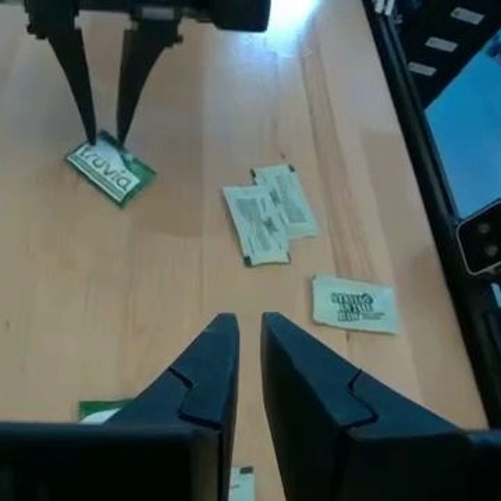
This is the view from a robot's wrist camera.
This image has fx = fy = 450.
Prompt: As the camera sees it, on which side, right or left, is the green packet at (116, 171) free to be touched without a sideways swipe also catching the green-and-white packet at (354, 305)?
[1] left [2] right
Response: 1

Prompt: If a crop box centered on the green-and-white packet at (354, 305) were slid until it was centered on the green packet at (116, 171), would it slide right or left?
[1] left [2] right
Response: 1

